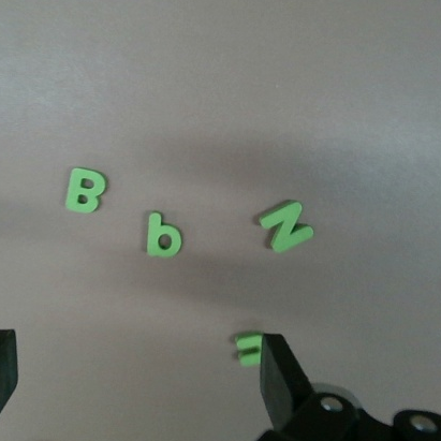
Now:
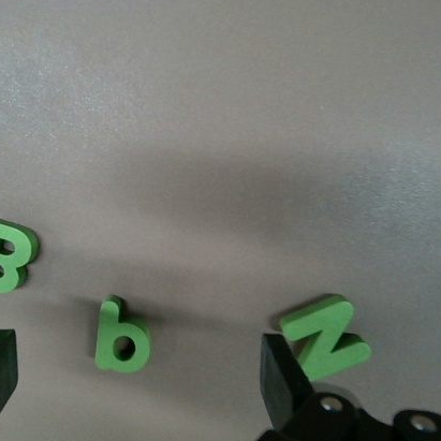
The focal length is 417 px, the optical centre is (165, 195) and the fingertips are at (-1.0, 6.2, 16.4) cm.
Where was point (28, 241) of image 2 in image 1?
[103, 180]
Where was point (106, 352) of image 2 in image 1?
[154, 244]
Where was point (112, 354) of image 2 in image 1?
[157, 245]
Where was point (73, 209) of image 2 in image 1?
[128, 159]
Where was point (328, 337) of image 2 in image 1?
[288, 224]
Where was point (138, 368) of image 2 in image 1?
[174, 254]
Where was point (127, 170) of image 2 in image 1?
[160, 138]
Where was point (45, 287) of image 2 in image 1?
[113, 208]
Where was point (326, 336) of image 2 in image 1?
[286, 224]
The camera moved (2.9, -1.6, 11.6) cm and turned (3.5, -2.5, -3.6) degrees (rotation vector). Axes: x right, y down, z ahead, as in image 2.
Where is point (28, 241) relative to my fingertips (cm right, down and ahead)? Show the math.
Same point in image 1: (103, 180)
Lens distortion: small
Corrected for the turn = (103, 180) rotated by (-3.5, 2.5, 3.6) degrees = (122, 202)
Parallax in x = 122 - 28 = 94 px
Pixels from centre = 122 - 165 = -43 px
Depth = (focal length · move right - pixels from centre · move ahead) / parallax = (417 · 2.9 - (-43) · 11.6) / 94 = (1209.3 - (-498.8)) / 94 = 1708.1 / 94 = 18.2 cm
Right of the camera = (x - centre x) · depth / focal length = (28 - 165) · 18.2 / 417 = -6.0 cm
Down from the camera = (y - centre y) · depth / focal length = (241 - 195) · 18.2 / 417 = 2.0 cm
Offset = (right, down, depth) - fingertips = (-6.0, 2.0, 18.2) - (-1.0, 6.2, 16.4) = (-5.0, -4.2, 1.8) cm
Would closing now pinch that exact spot? no
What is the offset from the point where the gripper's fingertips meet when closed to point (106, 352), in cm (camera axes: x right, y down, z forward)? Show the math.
Same point in image 1: (154, 244)
Lens distortion: small
Corrected for the turn = (154, 244) rotated by (-3.5, 2.5, 3.6) degrees = (168, 270)
Parallax in y = 270 - 352 = -82 px
Pixels from centre = 270 - 195 = 75 px
Depth = (focal length · move down - pixels from centre · move ahead) / parallax = (417 · (-1.6) - 75 · 11.6) / (-82) = (-667.2 - 870) / (-82) = -1537.2 / (-82) = 18.7 cm
Right of the camera = (x - centre x) · depth / focal length = (106 - 165) · 18.7 / 417 = -2.6 cm
Down from the camera = (y - centre y) · depth / focal length = (352 - 195) · 18.7 / 417 = 7.0 cm
Offset = (right, down, depth) - fingertips = (-2.6, 7.0, 18.7) - (-1.0, 6.2, 16.4) = (-1.6, 0.8, 2.3) cm
Would closing now pinch that exact spot? no
